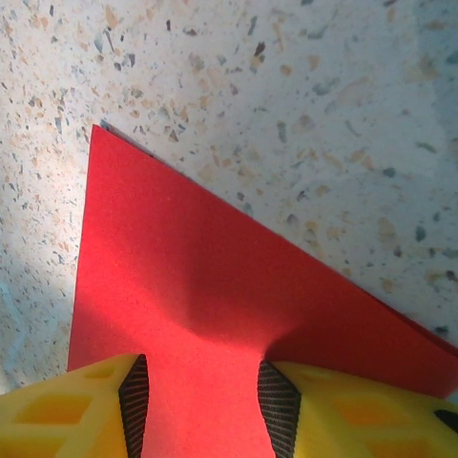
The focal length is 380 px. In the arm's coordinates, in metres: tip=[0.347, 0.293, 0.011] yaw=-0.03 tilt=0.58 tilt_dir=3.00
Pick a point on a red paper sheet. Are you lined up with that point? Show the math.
Red paper sheet: at (185, 283)
Where the gripper would land: (221, 359)
Gap right in the picture ~ -0.011 m
Gap up in the picture ~ 0.020 m
Picture right, in the arm's axes = (cos(yaw), sin(yaw)) = (cos(-0.03), sin(-0.03)) = (1.000, -0.030)
Picture up, in the arm's axes = (-sin(yaw), cos(yaw)) = (0.030, 1.000)
Move = gap right * picture right + gap up * picture up = -0.011 * (1.000, -0.030) + 0.020 * (0.030, 1.000) = (-0.010, 0.020) m
New position = tip + move = (0.347, 0.293) + (-0.010, 0.020) = (0.337, 0.313) m
Distance to move = sqrt((-0.010)**2 + 0.020**2) = 0.022 m
Lined up (within 0.02 m)? 0.022 >= 0.02, so no
